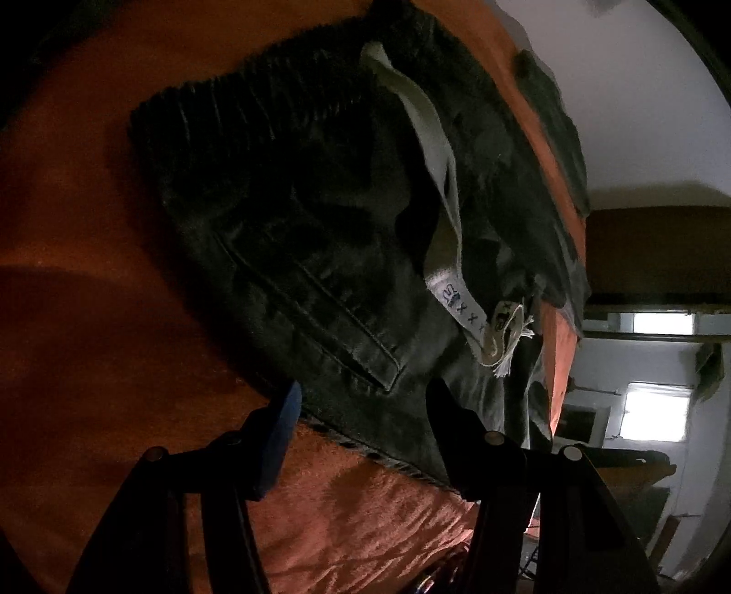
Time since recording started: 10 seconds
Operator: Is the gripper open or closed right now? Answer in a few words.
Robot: It is open
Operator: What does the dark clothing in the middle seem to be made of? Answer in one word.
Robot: Denim
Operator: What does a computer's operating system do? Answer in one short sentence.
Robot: It manages the computer's hardware and lets other programs run.
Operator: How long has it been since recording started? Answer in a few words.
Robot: 10 seconds
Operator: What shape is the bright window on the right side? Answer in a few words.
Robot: Roughly rectangular
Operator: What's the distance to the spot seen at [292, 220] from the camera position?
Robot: 13.0 centimetres
